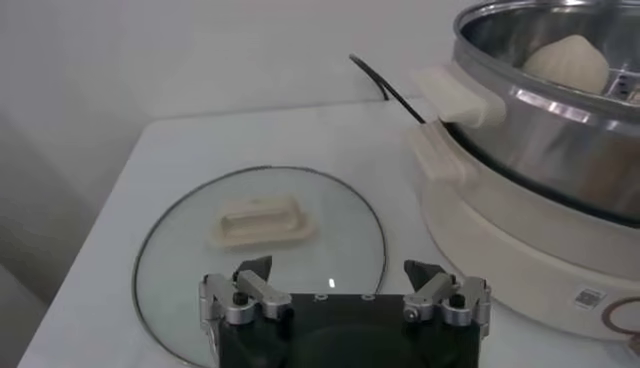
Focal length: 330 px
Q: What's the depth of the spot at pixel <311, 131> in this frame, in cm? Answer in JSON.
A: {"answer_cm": 55.0}
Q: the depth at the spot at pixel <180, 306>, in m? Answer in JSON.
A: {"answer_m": 0.321}
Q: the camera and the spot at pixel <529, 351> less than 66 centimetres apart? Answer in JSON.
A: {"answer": true}
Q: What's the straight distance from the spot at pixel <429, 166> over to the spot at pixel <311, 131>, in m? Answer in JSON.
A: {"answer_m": 0.303}
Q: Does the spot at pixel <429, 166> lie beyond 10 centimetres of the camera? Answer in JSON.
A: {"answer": true}
